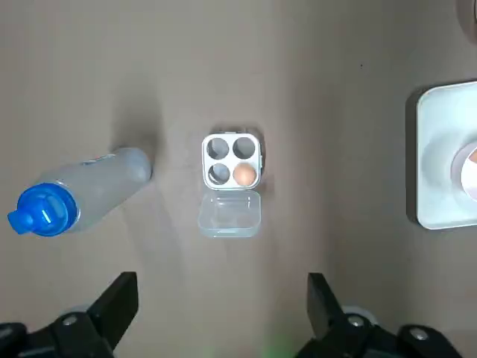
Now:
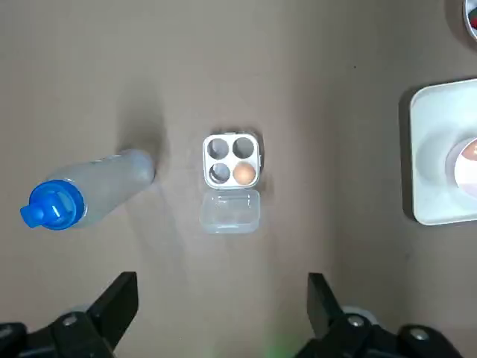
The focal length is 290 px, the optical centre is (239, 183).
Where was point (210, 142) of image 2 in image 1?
[209, 141]
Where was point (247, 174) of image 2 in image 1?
[247, 175]
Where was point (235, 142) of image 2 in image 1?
[235, 141]
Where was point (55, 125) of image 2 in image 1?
[47, 122]
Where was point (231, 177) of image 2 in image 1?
[231, 178]
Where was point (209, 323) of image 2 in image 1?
[206, 325]
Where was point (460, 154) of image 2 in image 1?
[468, 158]
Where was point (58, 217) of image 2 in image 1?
[49, 223]
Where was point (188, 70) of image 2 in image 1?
[187, 66]
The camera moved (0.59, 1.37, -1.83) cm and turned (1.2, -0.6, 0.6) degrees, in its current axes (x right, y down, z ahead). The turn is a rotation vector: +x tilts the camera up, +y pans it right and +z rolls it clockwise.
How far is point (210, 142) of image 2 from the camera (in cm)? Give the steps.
In image 1: (209, 141)
Lens distortion: small
Corrected for the turn = (209, 141) rotated by (-1.2, 0.6, -0.6) degrees = (212, 148)
Shift in y = 148 − 142 = 6 px, too small to triangulate
Depth by eye ≈ 54.2 cm
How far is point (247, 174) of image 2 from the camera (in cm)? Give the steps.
In image 1: (247, 175)
Lens distortion: small
Corrected for the turn = (247, 175) rotated by (-1.2, 0.6, -0.6) degrees = (250, 181)
Shift in y = 181 − 174 = 7 px, too small to triangulate
Depth by eye ≈ 53.3 cm
